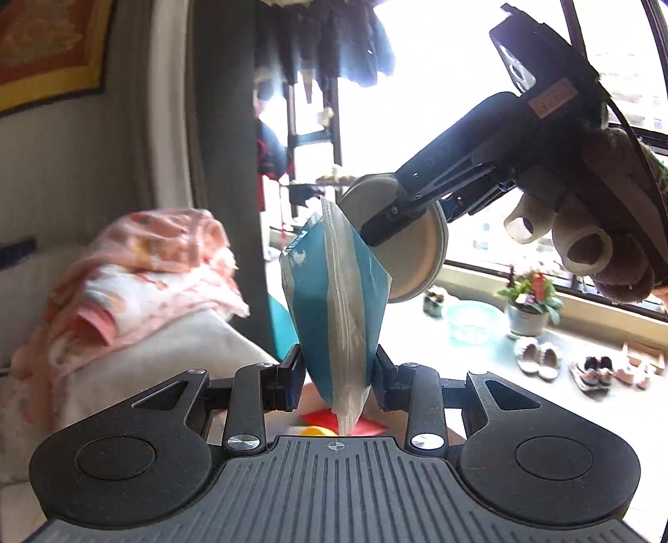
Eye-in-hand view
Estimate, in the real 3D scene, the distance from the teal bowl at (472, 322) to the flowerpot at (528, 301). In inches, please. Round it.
About 14 in
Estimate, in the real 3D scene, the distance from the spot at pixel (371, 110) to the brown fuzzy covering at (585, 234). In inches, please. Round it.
About 99 in
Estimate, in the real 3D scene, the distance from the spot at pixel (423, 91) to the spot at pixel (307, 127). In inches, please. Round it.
About 51 in
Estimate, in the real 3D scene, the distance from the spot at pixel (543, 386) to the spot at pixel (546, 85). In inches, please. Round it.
About 55 in
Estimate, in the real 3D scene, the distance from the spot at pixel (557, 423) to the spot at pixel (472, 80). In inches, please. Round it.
About 85 in
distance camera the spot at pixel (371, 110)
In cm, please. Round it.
About 224 cm
